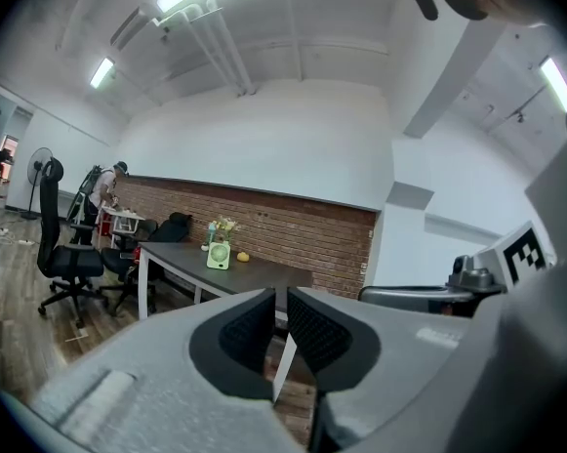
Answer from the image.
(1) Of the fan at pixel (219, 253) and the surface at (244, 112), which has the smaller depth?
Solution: the fan at pixel (219, 253)
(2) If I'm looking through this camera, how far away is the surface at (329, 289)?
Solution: 1.321 m
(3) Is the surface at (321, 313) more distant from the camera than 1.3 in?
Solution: yes
